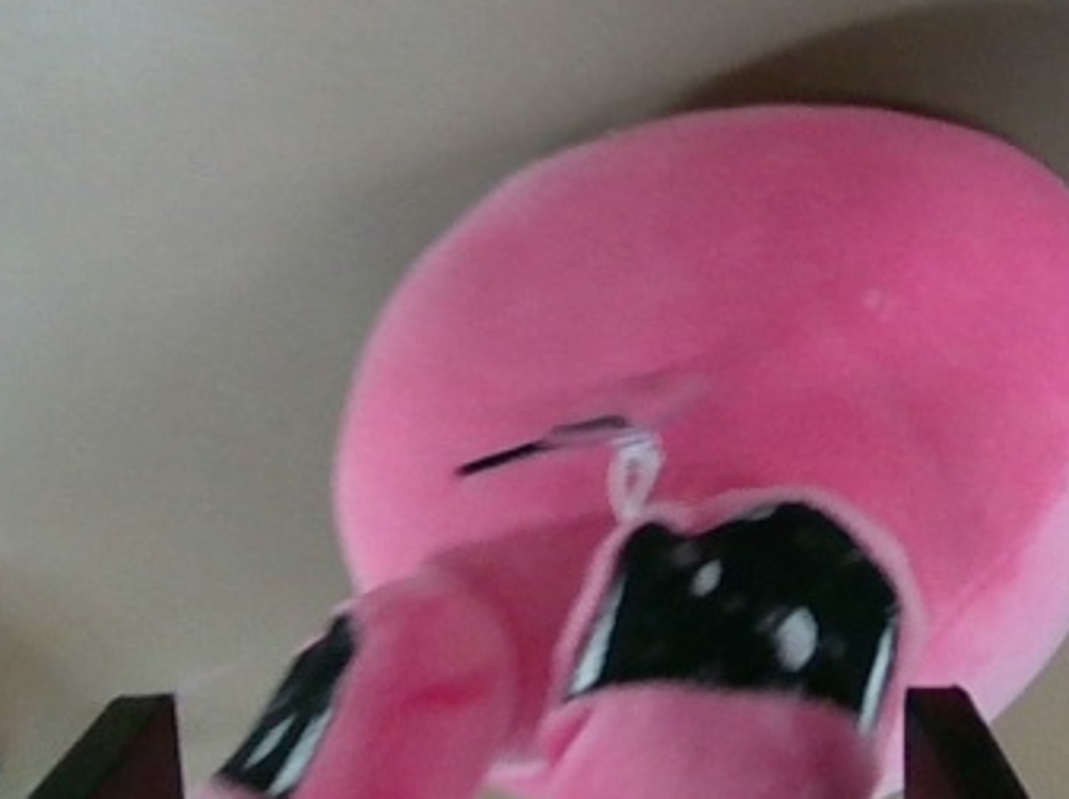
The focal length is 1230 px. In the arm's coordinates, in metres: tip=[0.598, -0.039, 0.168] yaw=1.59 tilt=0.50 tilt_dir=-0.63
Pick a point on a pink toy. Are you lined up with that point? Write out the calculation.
Pink toy: pixel (762, 426)
Spot straight below the gripper: (564, 670)
Error right in the picture ≈ 0.017 m
Error up in the picture ≈ 0.010 m
Picture right, in the arm's axes = (cos(yaw), sin(yaw)) = (cos(1.59), sin(1.59)) = (-0.019, 1.000)
Picture up, in the arm's axes = (-sin(yaw), cos(yaw)) = (-1.000, -0.019)
Move = error right × picture right + error up × picture up = 0.017 × (-0.019, 1.000) + 0.010 × (-1.000, -0.019) = (-0.010, 0.017) m
Goal = tip + move = (0.598, -0.039) + (-0.010, 0.017) = (0.588, -0.022) m
Length of the move = √((-0.010)² + 0.017²) = 0.01972 m
Lined up (within 0.02 m)? 0.01972 < 0.02, so yes
